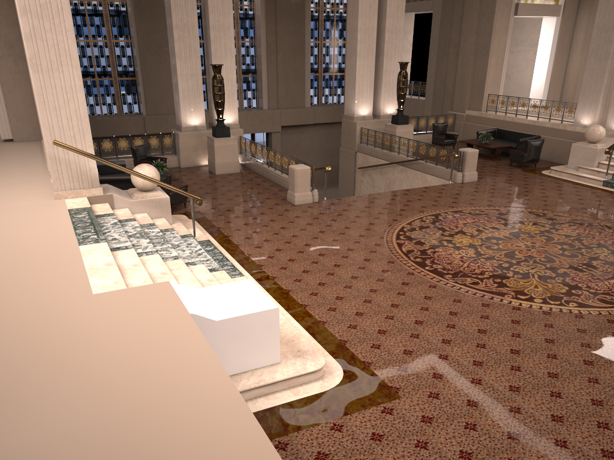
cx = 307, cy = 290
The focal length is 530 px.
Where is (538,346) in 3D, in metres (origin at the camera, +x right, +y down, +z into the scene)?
(2.76, 0.67, 6.29)

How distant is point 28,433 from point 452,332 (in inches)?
191

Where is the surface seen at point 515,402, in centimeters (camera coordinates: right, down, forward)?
(209, 113, 530)

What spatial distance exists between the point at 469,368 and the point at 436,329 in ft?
2.96

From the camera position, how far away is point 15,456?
3.23 m

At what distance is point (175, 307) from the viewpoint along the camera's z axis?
16.6 feet

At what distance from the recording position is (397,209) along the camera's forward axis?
11.5m

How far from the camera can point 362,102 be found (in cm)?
1750

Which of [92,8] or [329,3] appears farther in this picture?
[329,3]

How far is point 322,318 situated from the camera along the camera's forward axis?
6.91 metres

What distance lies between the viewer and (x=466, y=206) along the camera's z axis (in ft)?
38.6

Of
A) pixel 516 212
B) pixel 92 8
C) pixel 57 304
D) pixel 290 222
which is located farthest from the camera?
pixel 92 8

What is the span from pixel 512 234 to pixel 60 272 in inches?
311

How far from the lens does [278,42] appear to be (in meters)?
22.2

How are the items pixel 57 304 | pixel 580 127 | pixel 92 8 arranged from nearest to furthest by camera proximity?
1. pixel 57 304
2. pixel 580 127
3. pixel 92 8

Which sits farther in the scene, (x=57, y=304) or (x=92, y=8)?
(x=92, y=8)

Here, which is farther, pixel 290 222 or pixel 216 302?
pixel 290 222

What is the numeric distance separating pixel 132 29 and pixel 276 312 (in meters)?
18.6

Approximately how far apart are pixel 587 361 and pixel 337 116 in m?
20.5

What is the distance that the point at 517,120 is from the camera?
17.4 meters

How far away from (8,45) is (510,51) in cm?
2056

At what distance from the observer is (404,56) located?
2286 centimetres

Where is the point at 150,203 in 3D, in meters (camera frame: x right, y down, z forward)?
(-2.74, -1.52, 9.24)
